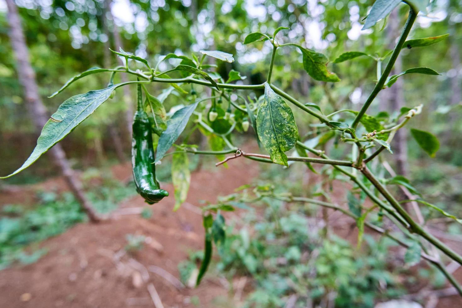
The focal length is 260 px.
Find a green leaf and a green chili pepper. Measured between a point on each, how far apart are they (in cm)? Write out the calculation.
Green leaf: pixel (276, 126), depth ≈ 20.3 cm
Green chili pepper: pixel (144, 156), depth ≈ 26.2 cm
Difference across the image ≈ 12.6 cm
Depth difference = 26.2 - 20.3 = 5.9 cm
Distance = √(difference across the image² + depth difference²) = √(12.6² + 5.9²) = 13.9 cm
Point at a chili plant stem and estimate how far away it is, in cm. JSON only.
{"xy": [387, 67], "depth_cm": 18.6}
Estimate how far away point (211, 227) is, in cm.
38.4
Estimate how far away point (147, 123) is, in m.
0.268
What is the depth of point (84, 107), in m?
0.189
